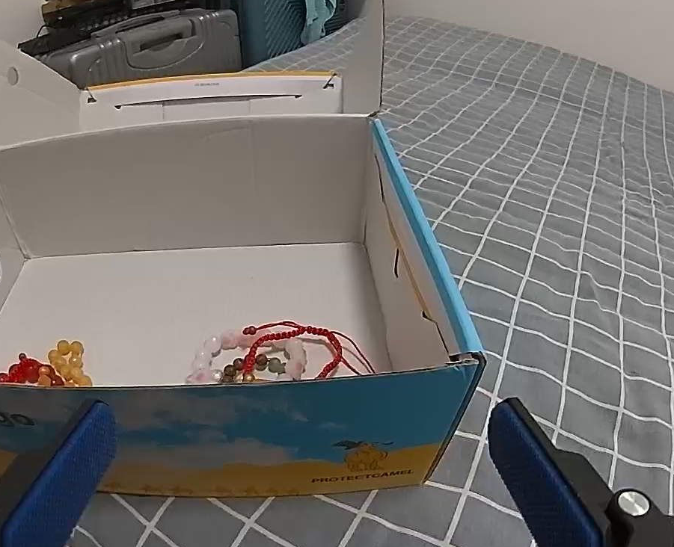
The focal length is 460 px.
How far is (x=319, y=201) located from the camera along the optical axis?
1.231 feet

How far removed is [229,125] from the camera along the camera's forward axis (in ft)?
1.061

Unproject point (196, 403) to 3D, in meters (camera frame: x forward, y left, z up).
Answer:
(0.162, 0.052, -0.049)

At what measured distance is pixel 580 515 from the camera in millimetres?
66

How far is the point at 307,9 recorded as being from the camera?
1.018 meters

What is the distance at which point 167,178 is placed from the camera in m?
0.344

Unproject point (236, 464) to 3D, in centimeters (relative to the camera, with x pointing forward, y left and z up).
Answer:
(20.0, 4.6, -9.0)

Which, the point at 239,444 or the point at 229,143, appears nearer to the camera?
the point at 239,444

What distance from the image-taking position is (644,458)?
244 mm

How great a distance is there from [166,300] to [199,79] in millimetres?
325

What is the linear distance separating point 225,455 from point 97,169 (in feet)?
0.843

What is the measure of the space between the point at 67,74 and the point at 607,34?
123.1 centimetres

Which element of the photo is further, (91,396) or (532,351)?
(532,351)

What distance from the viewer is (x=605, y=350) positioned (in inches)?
12.45

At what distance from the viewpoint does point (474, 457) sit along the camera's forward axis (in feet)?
0.823

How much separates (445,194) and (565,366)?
0.847 ft

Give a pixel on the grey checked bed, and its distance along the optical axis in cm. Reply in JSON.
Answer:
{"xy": [630, 254], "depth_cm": 43.1}

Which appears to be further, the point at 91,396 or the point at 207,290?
the point at 207,290
